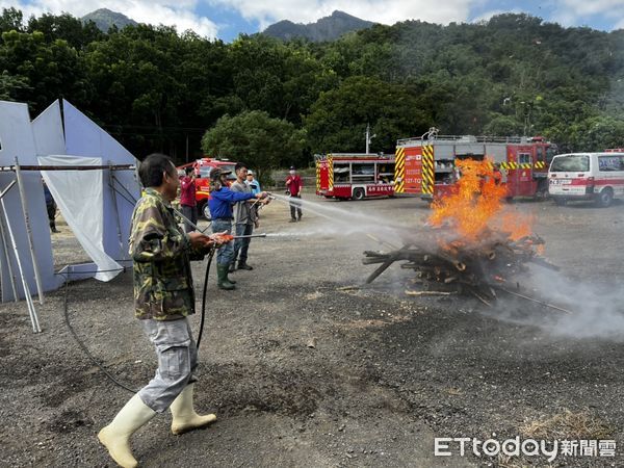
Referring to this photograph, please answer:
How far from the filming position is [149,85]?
4828cm

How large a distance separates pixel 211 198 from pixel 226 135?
2824 cm

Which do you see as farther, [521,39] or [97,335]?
[521,39]

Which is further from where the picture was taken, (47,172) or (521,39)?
(521,39)

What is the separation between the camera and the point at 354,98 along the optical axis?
4016 cm

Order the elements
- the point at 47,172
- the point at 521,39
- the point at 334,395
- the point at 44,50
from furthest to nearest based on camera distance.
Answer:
the point at 44,50 > the point at 521,39 > the point at 47,172 > the point at 334,395

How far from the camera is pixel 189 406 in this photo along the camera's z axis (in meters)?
3.33

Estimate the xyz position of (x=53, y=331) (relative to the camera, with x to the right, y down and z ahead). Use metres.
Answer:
(-3.25, 1.22, 5.64)

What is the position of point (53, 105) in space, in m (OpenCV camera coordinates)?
(-4.51, -2.24, 7.84)

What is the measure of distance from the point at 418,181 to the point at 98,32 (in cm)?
5169

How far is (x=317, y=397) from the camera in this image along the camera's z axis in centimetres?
385

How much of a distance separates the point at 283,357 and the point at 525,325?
2.91 m

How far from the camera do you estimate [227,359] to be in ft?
15.3

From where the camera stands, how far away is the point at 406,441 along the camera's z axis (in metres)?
3.22

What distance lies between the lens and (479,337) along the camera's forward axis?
5008 mm

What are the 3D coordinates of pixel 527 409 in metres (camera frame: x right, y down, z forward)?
(1.71, 1.39, 3.56)

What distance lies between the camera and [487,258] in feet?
20.1

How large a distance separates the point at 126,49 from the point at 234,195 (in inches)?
1986

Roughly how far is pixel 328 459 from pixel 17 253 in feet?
18.4

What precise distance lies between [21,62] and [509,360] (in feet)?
141

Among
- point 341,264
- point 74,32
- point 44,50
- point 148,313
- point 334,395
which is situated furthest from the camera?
point 74,32

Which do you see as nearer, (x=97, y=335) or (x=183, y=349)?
(x=183, y=349)

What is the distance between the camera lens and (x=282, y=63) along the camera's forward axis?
2250 inches
